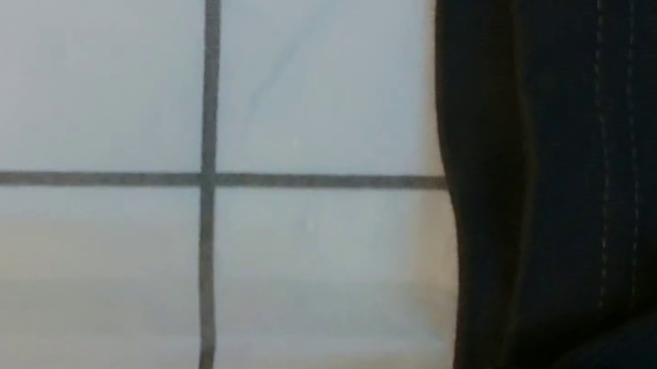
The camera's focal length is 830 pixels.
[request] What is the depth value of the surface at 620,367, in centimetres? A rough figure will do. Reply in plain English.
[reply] Looks like 14cm.
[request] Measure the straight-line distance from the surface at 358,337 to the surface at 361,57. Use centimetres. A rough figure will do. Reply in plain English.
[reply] About 5cm apart.
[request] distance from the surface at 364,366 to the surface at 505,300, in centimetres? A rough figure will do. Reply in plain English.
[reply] approx 3cm
